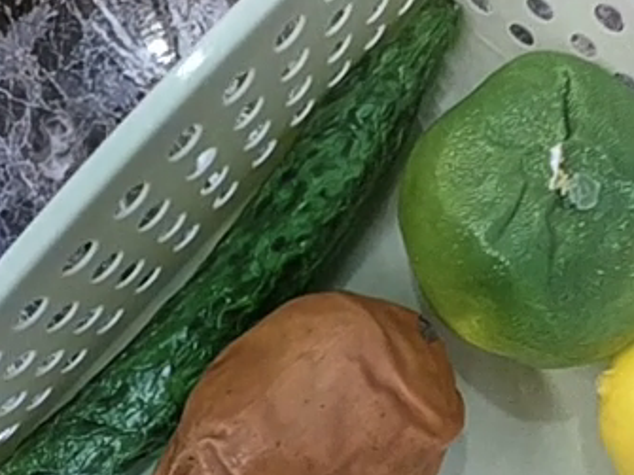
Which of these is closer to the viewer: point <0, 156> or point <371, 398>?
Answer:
The closer one is point <371, 398>.
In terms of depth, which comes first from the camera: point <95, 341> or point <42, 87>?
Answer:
That would be point <95, 341>.
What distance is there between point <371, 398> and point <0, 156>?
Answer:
About 141mm apart.
